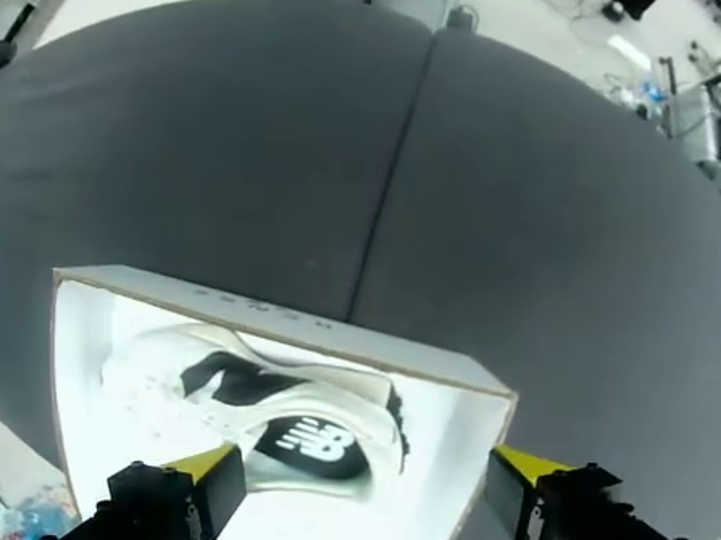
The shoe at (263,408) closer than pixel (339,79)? yes
